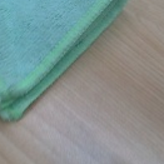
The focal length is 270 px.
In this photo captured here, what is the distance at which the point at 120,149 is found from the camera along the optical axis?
0.150 metres

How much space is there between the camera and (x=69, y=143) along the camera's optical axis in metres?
0.149

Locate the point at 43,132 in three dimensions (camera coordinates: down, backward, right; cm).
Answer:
(2.8, -15.1, -2.2)

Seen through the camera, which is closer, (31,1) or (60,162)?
(60,162)

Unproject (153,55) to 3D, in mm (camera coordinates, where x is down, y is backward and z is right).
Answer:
(-17, -183, 46)

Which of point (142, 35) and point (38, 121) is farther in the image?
point (142, 35)

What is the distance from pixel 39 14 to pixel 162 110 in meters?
0.094

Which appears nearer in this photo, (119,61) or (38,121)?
(38,121)

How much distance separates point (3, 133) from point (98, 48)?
8.2 cm

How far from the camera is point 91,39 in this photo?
0.181 meters

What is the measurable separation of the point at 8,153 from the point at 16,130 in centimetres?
1.3

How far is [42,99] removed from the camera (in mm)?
161

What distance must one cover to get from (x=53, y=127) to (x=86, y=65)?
4.6 centimetres

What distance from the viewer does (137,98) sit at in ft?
0.546

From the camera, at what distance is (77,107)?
0.525 feet

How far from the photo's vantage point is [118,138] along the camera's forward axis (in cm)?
15.3

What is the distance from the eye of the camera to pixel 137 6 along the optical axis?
0.203 meters
